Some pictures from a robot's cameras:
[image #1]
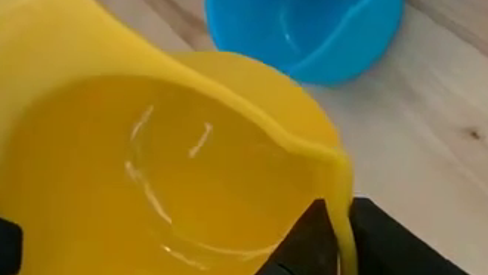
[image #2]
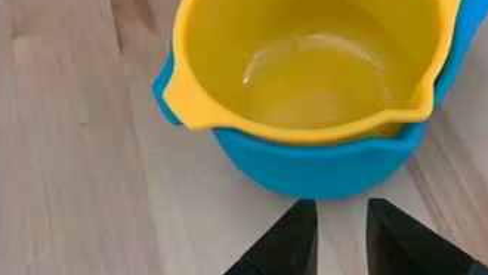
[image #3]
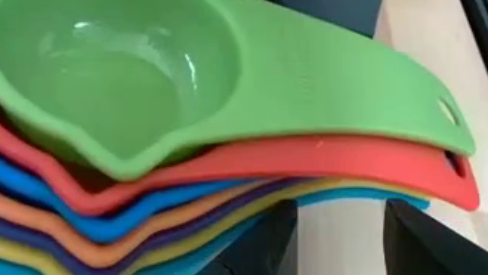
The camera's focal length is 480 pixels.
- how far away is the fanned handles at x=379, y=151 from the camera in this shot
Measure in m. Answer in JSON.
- {"result_m": 0.096}
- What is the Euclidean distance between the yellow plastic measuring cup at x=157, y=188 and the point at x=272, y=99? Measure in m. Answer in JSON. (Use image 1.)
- {"result_m": 0.050}
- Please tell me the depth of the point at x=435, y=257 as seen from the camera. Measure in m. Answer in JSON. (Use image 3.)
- {"result_m": 0.073}
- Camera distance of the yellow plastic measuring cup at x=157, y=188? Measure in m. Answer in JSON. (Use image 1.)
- {"result_m": 0.139}
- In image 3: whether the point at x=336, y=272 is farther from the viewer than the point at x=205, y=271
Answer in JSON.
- {"result": true}
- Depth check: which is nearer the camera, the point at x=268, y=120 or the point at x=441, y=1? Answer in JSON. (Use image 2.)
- {"result": "point at x=441, y=1"}
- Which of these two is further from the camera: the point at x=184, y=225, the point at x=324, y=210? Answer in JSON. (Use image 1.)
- {"result": "point at x=184, y=225"}
